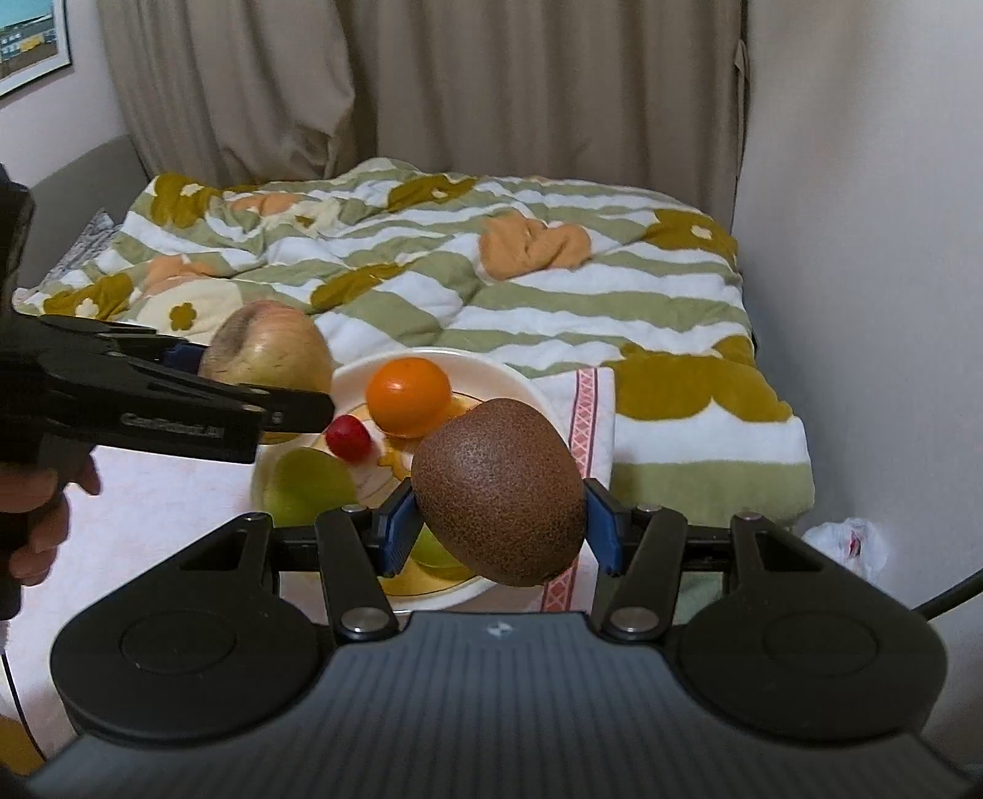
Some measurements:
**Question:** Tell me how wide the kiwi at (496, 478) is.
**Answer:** roughly 4.5 centimetres

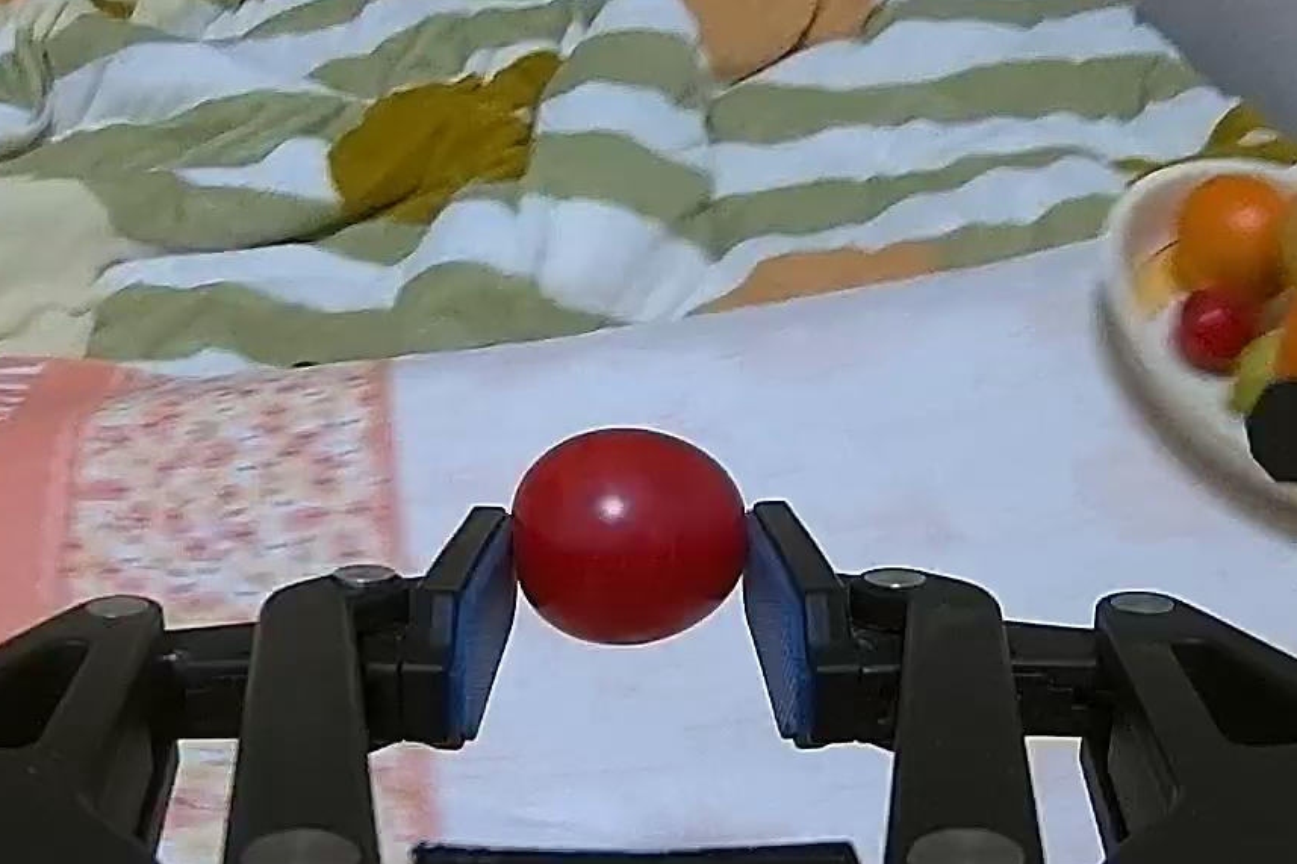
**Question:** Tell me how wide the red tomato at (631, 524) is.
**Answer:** roughly 3.0 centimetres

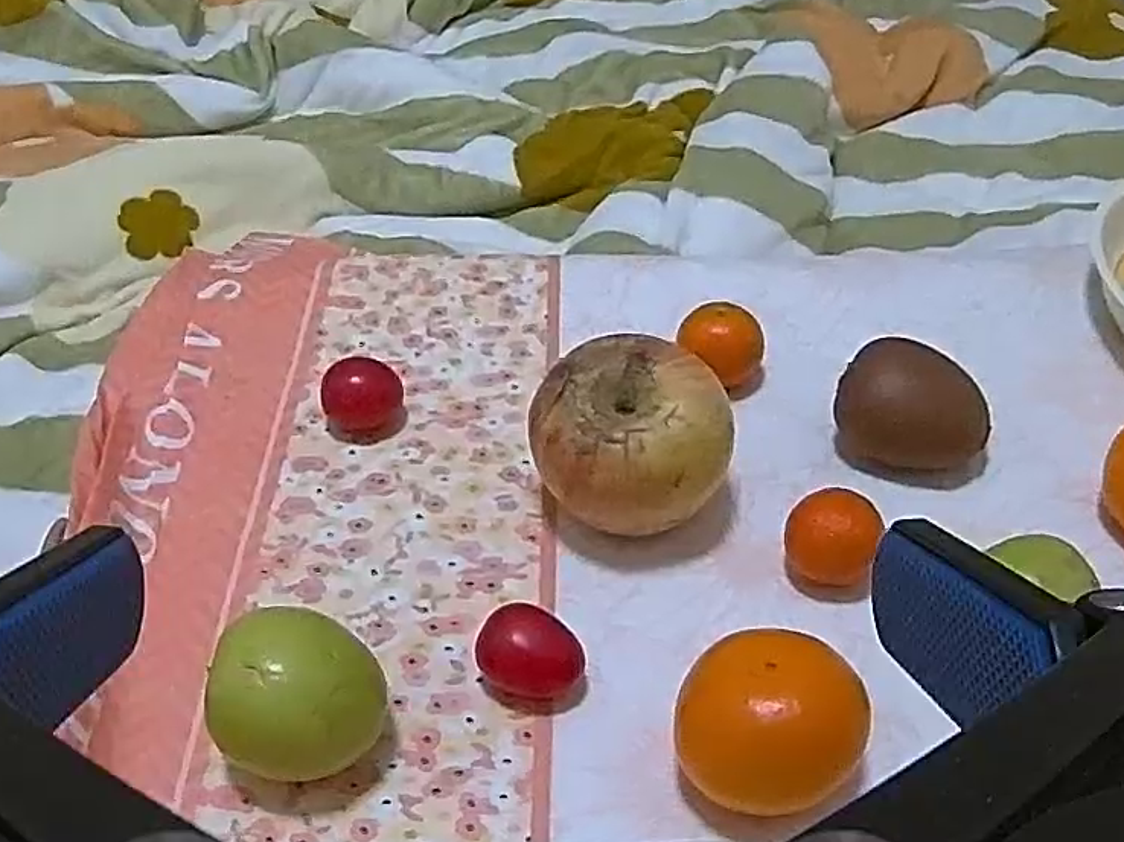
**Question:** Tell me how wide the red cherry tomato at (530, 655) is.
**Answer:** roughly 3.5 centimetres

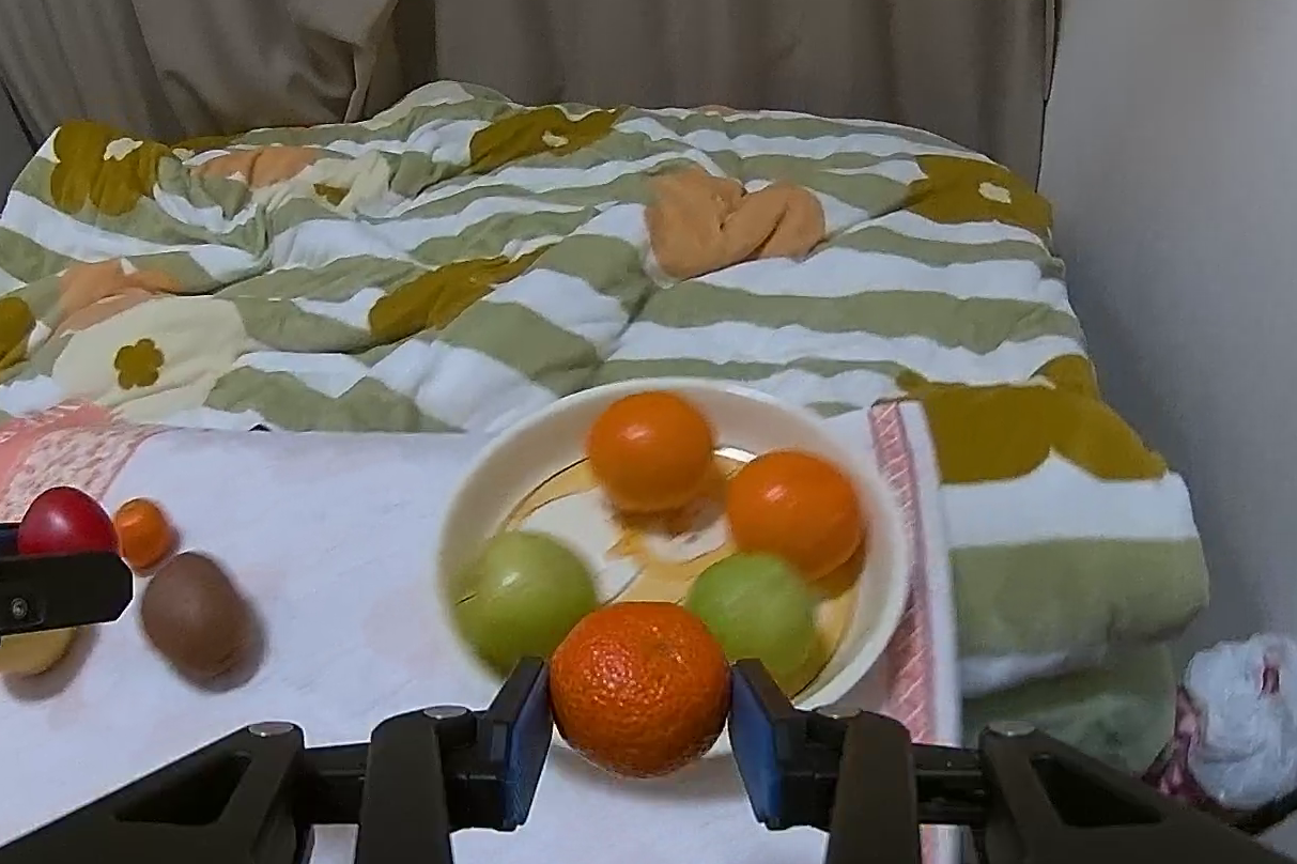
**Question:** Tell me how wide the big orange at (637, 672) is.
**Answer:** roughly 3.0 centimetres

